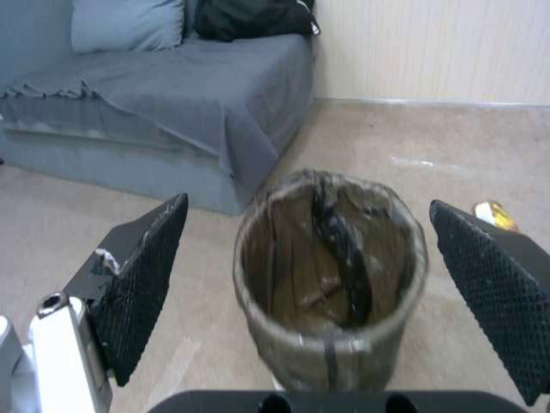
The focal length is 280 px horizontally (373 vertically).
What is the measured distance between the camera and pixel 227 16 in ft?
3.527

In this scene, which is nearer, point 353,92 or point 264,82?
point 264,82

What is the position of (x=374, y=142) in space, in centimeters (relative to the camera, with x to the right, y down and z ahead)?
(36.9, -19.3, 104.2)

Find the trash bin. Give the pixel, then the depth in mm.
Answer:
(329,280), 547 mm

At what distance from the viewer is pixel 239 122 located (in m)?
0.708

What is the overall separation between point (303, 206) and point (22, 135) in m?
1.327

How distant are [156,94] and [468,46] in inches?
44.34

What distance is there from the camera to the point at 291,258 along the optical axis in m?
0.503

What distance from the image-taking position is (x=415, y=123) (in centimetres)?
110.1

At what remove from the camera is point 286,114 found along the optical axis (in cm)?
93.4

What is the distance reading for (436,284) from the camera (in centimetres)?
61.5

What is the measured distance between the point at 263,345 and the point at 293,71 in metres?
0.790

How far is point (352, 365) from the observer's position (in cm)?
28.9

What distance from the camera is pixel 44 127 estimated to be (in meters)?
1.028

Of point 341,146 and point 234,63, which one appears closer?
point 234,63

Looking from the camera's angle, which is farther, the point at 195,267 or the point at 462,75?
the point at 462,75

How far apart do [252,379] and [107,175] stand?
848 millimetres

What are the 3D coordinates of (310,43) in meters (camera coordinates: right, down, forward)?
(0.137, -0.492, 1.097)
